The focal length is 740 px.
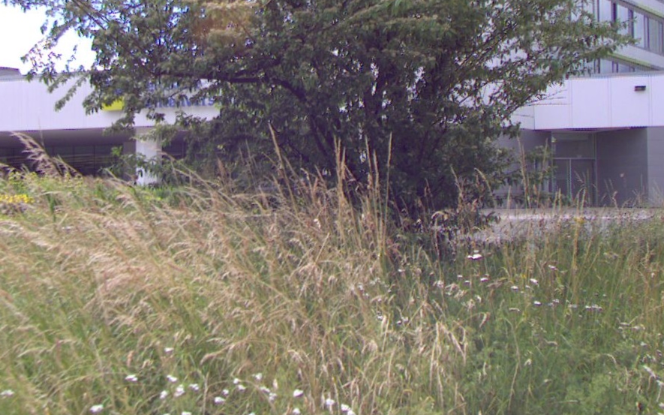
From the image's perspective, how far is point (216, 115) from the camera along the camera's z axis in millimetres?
8763

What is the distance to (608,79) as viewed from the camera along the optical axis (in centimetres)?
3549

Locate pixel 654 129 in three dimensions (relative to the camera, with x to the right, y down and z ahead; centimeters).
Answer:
(1420, -340, 3525)

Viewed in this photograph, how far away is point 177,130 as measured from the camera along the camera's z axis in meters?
9.74

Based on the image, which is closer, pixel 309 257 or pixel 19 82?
pixel 309 257

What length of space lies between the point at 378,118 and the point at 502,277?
2114 millimetres

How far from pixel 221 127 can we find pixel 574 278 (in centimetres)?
453

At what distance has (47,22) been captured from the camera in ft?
24.0

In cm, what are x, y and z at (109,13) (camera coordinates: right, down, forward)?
(-199, -167, 642)

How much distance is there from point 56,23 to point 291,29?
3185 millimetres

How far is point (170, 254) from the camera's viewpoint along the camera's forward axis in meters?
4.40

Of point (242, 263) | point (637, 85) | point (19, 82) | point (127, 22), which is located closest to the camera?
point (242, 263)

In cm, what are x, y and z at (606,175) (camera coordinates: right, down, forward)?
(1312, -154, 3813)

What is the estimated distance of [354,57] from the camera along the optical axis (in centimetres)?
718

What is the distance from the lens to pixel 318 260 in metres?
5.44

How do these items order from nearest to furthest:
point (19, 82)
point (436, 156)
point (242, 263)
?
point (242, 263) < point (436, 156) < point (19, 82)

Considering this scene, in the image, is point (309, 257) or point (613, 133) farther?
point (613, 133)

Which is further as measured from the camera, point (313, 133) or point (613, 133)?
point (613, 133)

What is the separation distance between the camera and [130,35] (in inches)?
259

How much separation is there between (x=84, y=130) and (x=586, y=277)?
3148 cm

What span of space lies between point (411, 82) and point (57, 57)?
12.8ft

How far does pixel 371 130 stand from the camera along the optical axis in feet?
24.5

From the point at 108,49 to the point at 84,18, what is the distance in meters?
0.66
